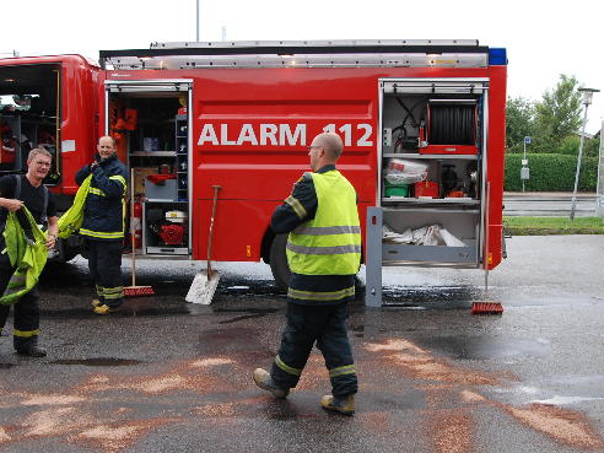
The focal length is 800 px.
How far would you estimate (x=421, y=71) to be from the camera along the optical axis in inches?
349

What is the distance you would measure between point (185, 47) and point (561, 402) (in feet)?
20.2

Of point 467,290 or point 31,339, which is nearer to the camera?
point 31,339

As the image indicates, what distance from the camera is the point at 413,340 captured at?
7.21m

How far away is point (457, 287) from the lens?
10.4 metres

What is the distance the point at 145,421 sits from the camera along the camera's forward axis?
4930mm

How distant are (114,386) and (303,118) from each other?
4383mm

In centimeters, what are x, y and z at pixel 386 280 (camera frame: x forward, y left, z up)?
(1090, -116, -74)

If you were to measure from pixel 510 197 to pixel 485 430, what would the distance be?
35981 millimetres

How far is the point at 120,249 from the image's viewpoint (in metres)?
8.38

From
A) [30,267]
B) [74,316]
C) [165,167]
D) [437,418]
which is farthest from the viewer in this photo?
[165,167]

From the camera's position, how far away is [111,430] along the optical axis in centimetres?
476

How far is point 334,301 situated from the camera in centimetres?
503

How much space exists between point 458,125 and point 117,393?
528cm

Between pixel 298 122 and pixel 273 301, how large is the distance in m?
2.08

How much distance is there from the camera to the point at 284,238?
916cm

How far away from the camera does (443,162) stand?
935 cm

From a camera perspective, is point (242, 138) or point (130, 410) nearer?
point (130, 410)

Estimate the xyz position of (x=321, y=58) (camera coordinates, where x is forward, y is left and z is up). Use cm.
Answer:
(909, -22, 191)

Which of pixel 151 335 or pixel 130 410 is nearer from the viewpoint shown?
pixel 130 410

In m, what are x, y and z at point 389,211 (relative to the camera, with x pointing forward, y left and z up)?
(9.24, -1.02, 0.17)

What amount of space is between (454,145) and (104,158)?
387 centimetres

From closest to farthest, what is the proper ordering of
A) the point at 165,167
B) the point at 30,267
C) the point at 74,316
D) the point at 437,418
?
the point at 437,418 < the point at 30,267 < the point at 74,316 < the point at 165,167
